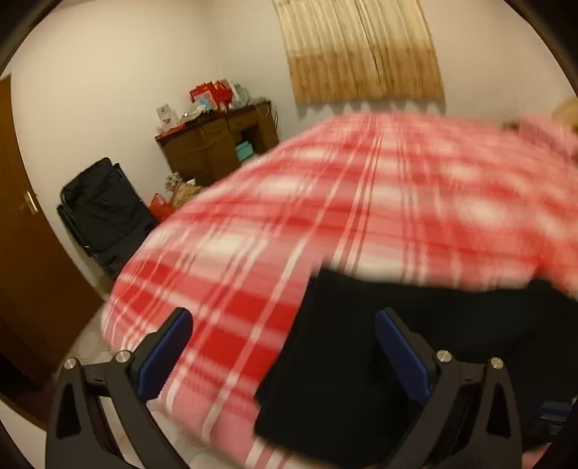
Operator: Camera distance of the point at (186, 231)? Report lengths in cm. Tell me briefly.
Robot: Maybe 29.4 centimeters.
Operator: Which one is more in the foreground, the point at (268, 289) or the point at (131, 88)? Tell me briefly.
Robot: I'd say the point at (268, 289).
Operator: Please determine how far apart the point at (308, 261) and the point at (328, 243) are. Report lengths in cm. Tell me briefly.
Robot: They're about 3.5 centimeters apart.
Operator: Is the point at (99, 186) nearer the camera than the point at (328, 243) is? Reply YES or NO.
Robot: NO
